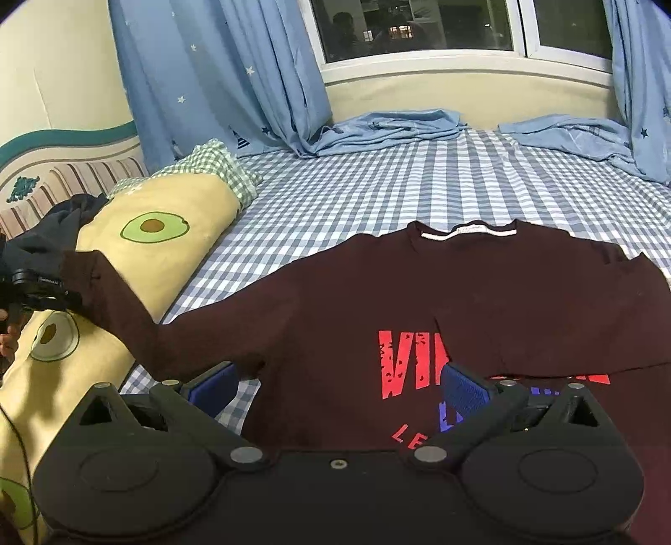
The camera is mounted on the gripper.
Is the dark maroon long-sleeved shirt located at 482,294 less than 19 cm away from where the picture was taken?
No.
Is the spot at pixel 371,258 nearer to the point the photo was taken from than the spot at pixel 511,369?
No.
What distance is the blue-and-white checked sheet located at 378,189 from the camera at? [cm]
70.2 cm.
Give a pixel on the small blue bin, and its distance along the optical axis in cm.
I'd need a view that shows the small blue bin, and this one doesn't.
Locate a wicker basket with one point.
I can't see the wicker basket here.
